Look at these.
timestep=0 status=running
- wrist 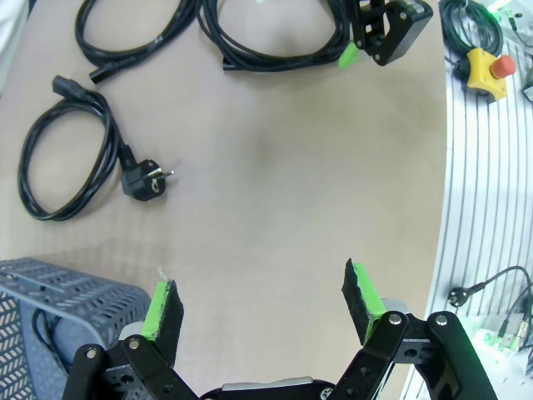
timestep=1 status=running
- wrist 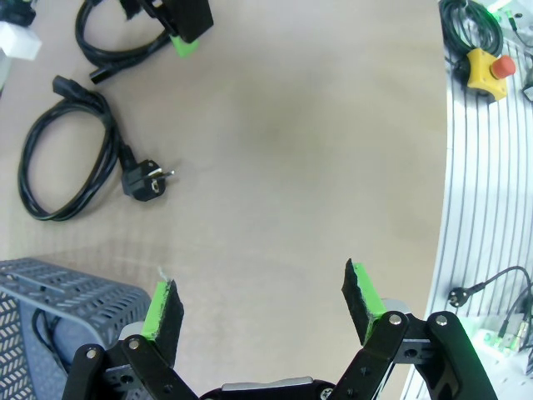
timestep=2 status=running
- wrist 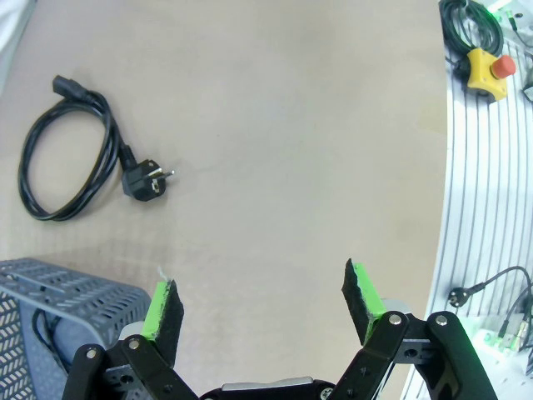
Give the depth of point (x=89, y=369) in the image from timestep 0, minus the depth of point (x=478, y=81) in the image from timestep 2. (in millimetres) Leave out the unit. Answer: -327
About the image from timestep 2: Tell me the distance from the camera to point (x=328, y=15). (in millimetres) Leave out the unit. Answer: 298
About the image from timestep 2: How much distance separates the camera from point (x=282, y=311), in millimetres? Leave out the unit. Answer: 297
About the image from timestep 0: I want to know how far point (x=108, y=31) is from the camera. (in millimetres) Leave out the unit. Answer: 294
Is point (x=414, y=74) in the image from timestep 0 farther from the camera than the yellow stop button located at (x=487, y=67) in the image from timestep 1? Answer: no
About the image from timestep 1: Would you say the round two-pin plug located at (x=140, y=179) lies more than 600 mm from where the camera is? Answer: no
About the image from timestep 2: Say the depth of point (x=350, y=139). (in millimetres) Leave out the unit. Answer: 299
